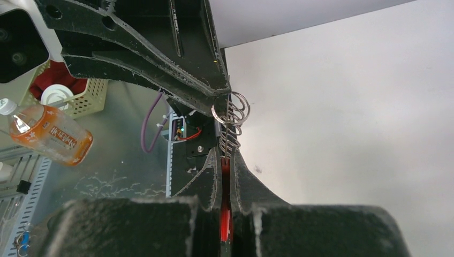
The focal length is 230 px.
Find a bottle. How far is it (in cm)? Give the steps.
Location: (44, 130)
Edge pixels: (33, 149), (52, 107)
Apparent span = sqrt((52 - 33)**2 + (149 - 107)**2) = 46 px
Actual span ~ 9.7 cm
Depth = focal length * actual span / apparent span = 230 * 9.7 / 46 = 48.5 cm
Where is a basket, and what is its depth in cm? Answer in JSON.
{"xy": [87, 101], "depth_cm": 62.9}
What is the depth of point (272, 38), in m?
0.677
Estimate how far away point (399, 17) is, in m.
0.607
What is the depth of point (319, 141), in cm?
47.7
